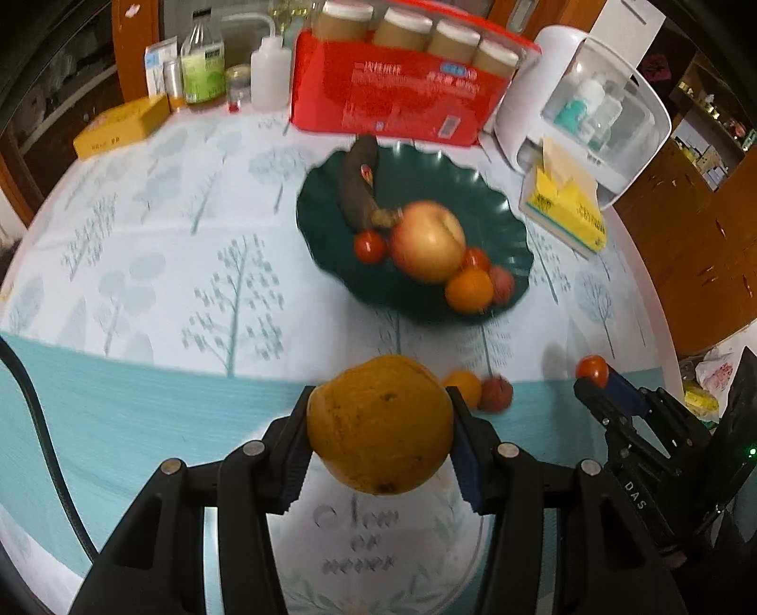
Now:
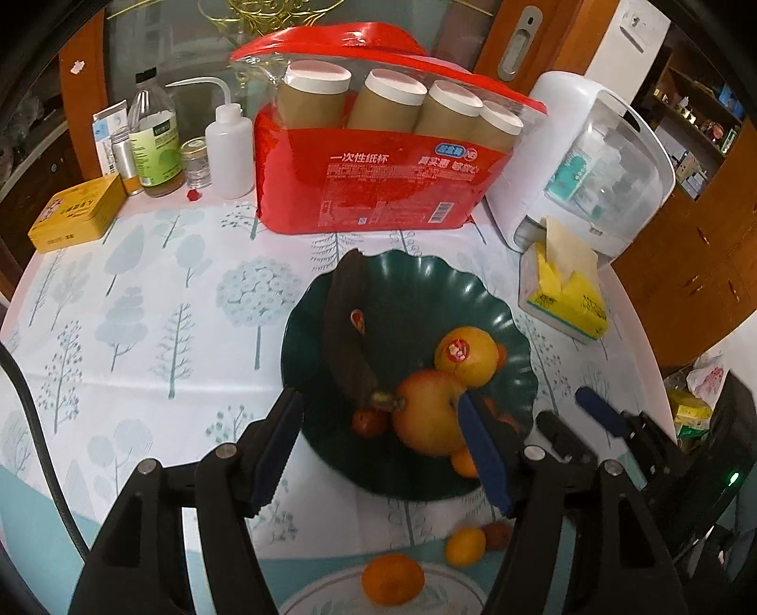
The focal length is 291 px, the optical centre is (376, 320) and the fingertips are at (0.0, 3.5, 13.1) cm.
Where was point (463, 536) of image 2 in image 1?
[456, 380]
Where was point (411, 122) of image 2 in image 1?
[422, 45]
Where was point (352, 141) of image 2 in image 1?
[373, 53]
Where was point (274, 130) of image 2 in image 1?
[311, 47]
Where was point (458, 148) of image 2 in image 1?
[460, 68]
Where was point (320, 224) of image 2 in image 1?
[343, 123]
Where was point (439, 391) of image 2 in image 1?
[433, 209]
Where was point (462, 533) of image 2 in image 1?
[455, 377]
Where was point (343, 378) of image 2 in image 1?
[351, 211]
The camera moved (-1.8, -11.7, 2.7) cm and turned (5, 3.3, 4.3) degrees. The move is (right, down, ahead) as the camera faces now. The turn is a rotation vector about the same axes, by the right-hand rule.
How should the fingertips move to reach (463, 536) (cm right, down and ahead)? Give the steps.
In image 1: (456, 380)
Lens distortion: too large to triangulate
Depth by eye ~ 17.5 cm
Right of the camera ~ 6.8 cm
Down from the camera ~ 17.0 cm
From the fingertips = (right, down, depth) - fingertips = (6.8, 17.0, 17.5) - (0.0, 3.5, 13.1) = (6.8, 13.5, 4.4) cm
Would closing now pinch that exact spot? no
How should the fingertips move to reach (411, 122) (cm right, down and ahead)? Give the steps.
In image 1: (422, 45)
Lens distortion: too large to triangulate
Depth by eye ~ 22.0 cm
Right of the camera ~ 3.2 cm
Down from the camera ~ -18.1 cm
From the fingertips = (right, down, depth) - fingertips = (3.2, -18.1, 22.0) - (0.0, 3.5, 13.1) = (3.2, -21.6, 8.9) cm
Would closing now pinch that exact spot? no
